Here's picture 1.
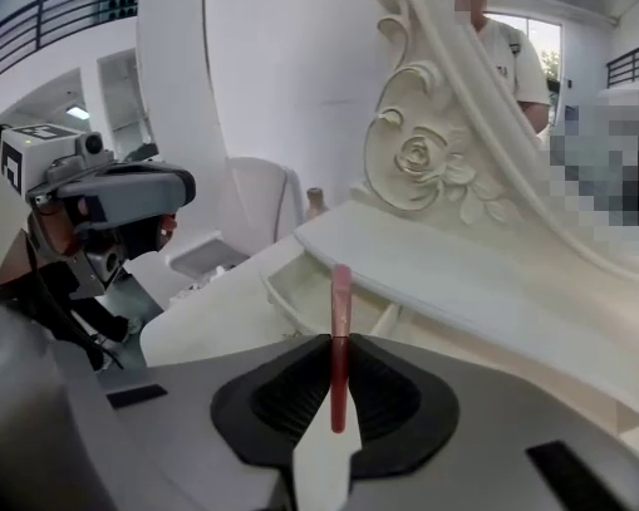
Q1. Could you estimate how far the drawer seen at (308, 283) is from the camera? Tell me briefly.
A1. Around 29 cm.

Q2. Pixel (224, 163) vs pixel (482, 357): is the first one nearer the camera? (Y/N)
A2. N

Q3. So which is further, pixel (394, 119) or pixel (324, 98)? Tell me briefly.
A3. Pixel (324, 98) sits farther back.

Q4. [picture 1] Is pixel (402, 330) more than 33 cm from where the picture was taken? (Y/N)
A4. N

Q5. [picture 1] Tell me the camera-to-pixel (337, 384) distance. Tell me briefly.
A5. Pixel (337, 384) sits about 10 cm away.

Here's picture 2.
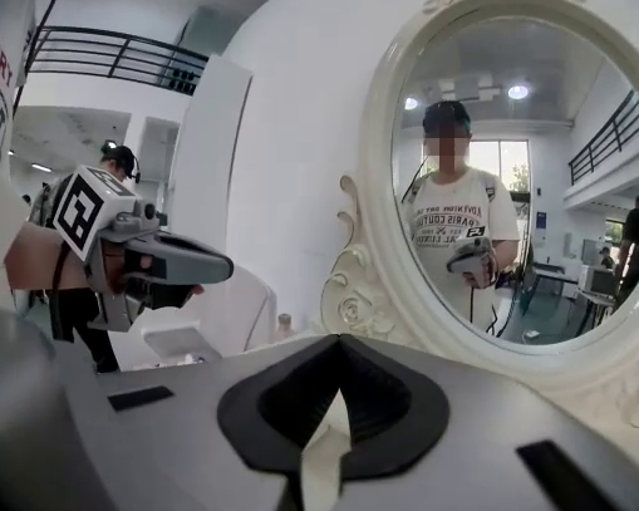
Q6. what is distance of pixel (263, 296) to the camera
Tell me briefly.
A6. Approximately 58 cm.

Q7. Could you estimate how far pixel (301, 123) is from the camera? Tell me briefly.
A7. Roughly 47 cm.

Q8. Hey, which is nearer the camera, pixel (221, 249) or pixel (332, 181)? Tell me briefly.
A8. Pixel (332, 181) is closer to the camera.

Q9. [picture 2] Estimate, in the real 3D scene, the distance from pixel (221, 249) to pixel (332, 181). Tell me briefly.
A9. My estimate is 76 cm.

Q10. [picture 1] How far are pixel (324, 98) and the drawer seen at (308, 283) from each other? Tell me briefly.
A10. The distance is about 33 cm.

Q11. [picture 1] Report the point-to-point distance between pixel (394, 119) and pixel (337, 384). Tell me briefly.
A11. My estimate is 27 cm.

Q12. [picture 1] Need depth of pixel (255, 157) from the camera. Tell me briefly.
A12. The depth is 57 cm.

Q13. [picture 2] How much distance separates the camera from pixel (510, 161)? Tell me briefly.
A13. 17 cm, roughly.

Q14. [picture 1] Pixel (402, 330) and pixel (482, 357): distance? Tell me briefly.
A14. They're about 11 cm apart.

